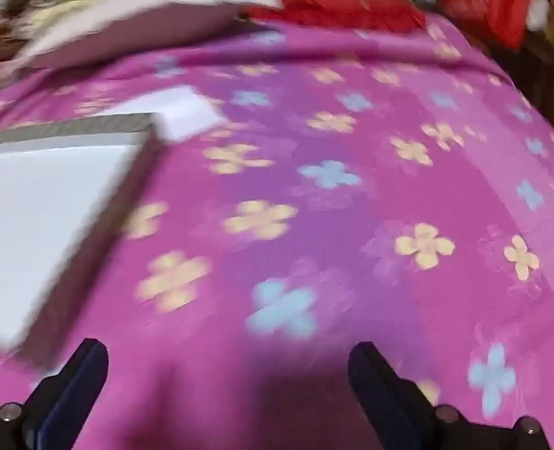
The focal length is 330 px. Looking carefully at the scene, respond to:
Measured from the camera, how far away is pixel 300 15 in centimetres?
52.8

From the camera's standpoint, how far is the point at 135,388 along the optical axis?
153 mm

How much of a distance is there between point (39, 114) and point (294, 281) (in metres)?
0.43

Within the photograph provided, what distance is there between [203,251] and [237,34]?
1.388 ft

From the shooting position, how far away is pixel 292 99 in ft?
1.15

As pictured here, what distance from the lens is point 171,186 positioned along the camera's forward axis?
0.847 feet

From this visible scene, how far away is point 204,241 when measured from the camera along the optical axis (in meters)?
0.22

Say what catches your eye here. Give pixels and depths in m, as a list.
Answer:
- box (13, 229): 0.229 m
- white paper (180, 111): 0.328 m

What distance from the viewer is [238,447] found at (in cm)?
13.6

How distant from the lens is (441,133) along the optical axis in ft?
1.03

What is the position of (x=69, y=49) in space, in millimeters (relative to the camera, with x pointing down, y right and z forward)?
(-276, -295, 372)

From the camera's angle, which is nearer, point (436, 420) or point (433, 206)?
point (436, 420)

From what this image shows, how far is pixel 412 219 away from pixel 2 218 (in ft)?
1.20

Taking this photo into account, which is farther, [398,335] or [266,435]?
[398,335]

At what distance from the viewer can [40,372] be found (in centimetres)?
15.1

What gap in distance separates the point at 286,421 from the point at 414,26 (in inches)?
25.83

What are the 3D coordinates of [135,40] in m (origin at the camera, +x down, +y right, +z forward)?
(-0.291, -0.203, 0.417)

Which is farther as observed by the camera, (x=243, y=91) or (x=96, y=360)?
(x=243, y=91)
